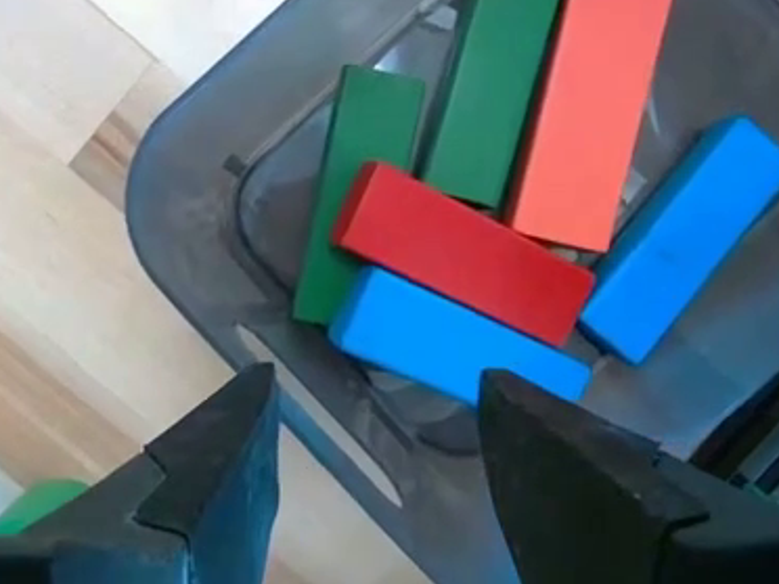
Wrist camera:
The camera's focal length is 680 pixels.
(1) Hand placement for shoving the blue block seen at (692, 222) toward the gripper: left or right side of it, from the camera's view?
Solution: right
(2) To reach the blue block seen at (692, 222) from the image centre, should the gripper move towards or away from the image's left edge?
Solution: away from
